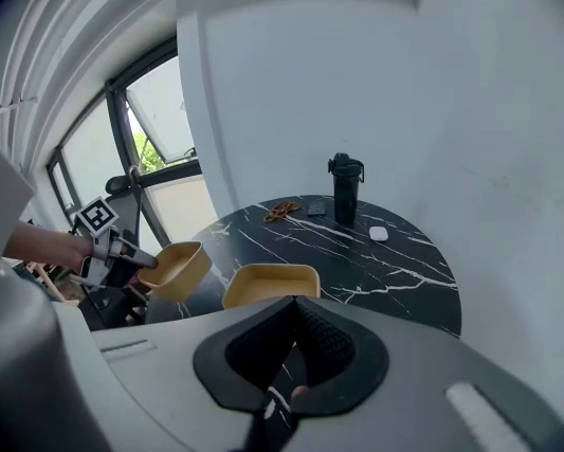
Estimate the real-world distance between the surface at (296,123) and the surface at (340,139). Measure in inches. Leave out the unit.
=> 7.6
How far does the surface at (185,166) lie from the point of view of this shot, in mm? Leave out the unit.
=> 984
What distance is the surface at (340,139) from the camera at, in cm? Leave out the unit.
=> 58.5
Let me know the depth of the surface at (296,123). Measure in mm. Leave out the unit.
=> 577
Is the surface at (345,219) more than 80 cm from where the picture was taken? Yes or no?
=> no
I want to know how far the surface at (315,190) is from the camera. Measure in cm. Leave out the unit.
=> 72.6
